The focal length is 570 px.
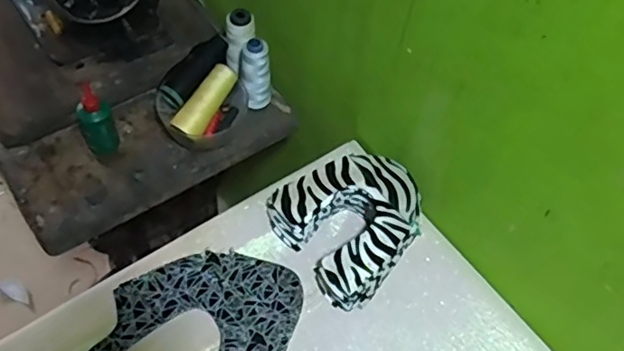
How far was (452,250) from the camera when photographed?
724 mm

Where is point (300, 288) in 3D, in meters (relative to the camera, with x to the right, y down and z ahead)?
(-0.014, 0.136, 0.688)

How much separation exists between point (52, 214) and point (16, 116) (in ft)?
0.47

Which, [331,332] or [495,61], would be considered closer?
[495,61]

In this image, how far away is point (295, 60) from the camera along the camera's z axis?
891 millimetres

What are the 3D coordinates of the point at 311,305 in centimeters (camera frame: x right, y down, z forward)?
(-0.1, 15.7, 68.7)

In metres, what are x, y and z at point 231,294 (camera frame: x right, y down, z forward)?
(-0.093, 0.138, 0.662)

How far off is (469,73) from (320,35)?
0.877 feet

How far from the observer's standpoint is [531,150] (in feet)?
1.81

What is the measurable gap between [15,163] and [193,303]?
32.9cm

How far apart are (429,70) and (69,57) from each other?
0.54 meters

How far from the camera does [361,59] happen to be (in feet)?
2.35

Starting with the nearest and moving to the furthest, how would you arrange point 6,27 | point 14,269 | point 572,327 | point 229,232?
1. point 572,327
2. point 229,232
3. point 6,27
4. point 14,269

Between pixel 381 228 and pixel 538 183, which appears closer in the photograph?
pixel 538 183

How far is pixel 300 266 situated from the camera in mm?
713

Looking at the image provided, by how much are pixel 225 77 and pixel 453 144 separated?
0.32m

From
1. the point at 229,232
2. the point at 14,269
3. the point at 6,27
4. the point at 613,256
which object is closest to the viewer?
the point at 613,256

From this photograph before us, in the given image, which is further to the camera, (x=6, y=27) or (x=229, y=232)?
(x=6, y=27)

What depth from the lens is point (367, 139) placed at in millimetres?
804

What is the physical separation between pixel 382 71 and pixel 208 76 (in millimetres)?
240

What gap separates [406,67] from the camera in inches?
25.69

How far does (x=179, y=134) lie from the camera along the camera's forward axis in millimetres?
767

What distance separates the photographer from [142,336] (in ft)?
2.10
